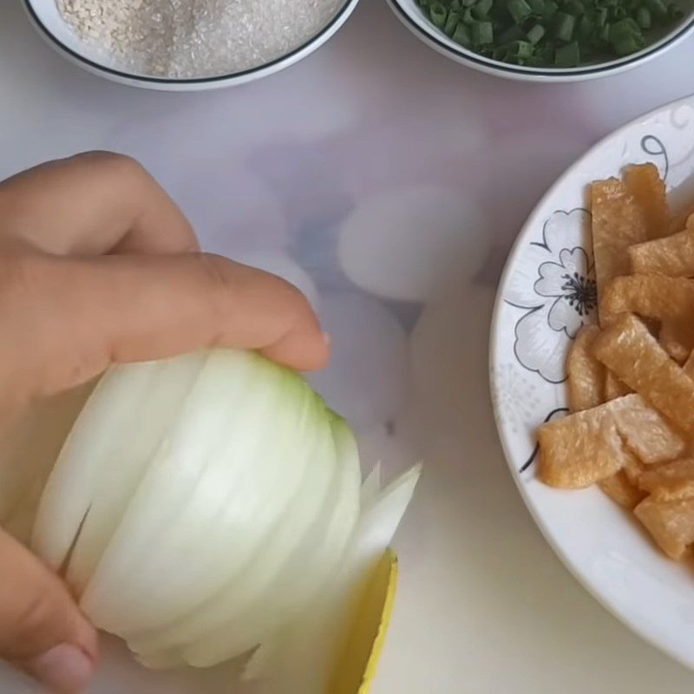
Along the camera's viewing axis, the onion at <217, 513> is 335 millimeters out.
The z-distance from the camera to point <81, 219> is 376 millimeters.
distance from point <606, 448> to the onion at <217, 513> is roughly 110 millimeters
